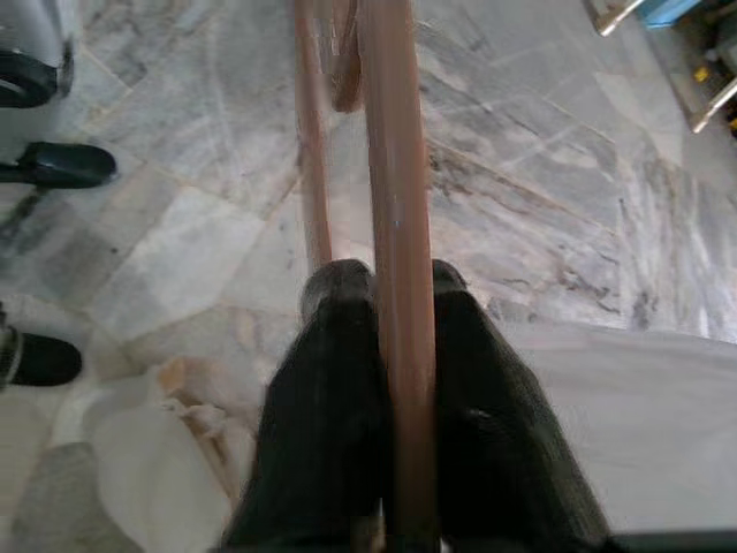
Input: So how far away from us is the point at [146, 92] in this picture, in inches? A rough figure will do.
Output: 32
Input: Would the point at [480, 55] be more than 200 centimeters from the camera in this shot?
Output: No
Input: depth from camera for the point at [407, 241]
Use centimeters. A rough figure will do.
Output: 6
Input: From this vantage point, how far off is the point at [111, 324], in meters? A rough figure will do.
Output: 0.71
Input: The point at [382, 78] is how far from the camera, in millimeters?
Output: 66
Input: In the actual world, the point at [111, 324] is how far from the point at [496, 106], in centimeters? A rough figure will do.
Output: 98
